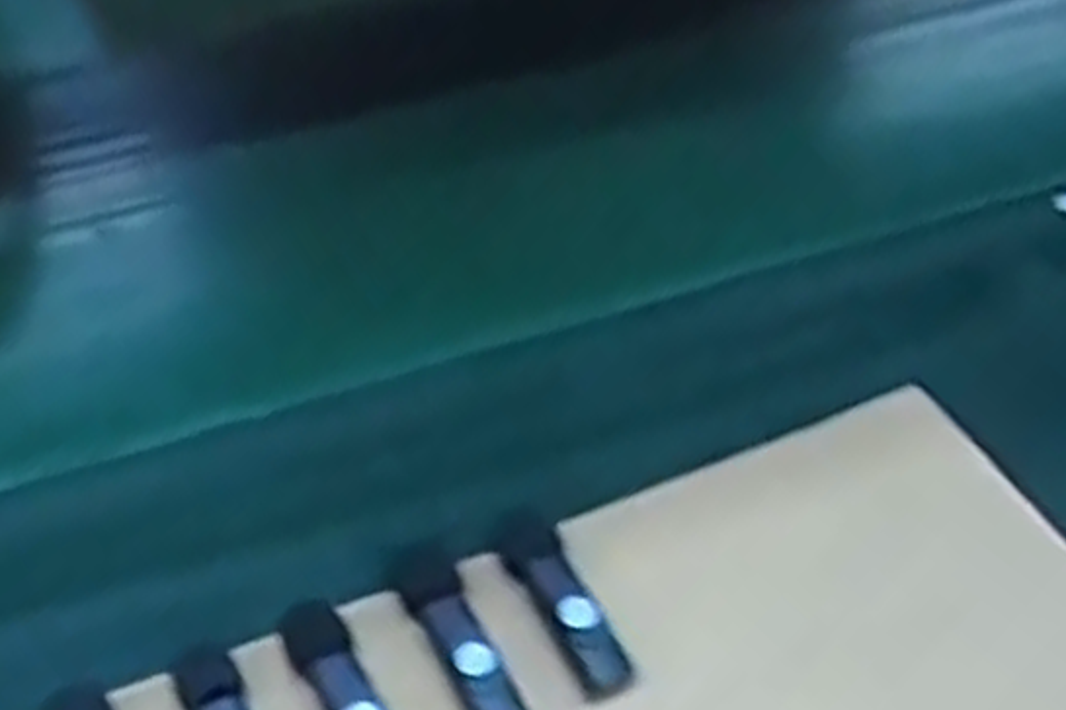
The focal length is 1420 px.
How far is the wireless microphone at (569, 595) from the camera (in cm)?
41.6
